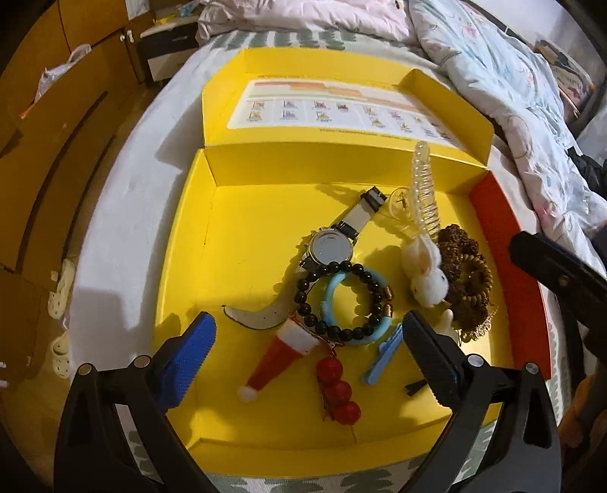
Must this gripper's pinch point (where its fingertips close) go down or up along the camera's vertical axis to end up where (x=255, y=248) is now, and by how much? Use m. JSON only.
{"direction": "up", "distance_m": 0.034}

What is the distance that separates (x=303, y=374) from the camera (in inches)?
6.13

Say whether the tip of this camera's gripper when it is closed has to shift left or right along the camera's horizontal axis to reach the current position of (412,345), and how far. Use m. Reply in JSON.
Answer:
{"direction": "right", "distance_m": 0.048}

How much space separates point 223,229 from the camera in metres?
0.21

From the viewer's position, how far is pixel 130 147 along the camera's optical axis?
25.6 cm

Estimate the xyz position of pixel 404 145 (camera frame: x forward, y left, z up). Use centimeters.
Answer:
(20.5, -10.0, 10.4)

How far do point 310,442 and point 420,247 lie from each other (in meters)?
0.17

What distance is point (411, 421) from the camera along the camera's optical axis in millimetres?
137

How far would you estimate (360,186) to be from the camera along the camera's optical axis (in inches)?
9.46

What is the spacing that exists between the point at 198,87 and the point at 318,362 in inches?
17.07

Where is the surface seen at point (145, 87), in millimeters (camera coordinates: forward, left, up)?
(955, 1007, 1008)

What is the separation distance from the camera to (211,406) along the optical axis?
139mm

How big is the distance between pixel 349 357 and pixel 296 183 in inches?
6.79

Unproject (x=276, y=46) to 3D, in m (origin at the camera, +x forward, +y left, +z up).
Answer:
(0.289, 0.049, 0.344)

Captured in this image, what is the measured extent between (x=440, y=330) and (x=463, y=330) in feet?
0.11

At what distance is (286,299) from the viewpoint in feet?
0.59

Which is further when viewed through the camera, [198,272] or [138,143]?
[138,143]

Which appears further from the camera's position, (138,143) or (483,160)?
(138,143)

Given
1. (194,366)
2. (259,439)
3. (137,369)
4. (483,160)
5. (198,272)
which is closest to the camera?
(137,369)

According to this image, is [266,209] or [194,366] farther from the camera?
[266,209]

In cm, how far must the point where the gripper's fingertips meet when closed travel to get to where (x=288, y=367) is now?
6.2

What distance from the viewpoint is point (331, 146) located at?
0.653 ft

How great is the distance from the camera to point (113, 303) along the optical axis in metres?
0.17

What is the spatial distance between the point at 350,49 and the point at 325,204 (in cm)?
48.5

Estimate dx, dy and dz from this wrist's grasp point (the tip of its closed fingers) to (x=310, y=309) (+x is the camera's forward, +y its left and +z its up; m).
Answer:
(0.033, -0.004, -0.009)

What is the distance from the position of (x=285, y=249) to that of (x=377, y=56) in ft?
1.83

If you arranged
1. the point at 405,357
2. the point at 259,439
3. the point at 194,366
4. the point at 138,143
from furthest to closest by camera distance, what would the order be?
the point at 138,143, the point at 405,357, the point at 259,439, the point at 194,366
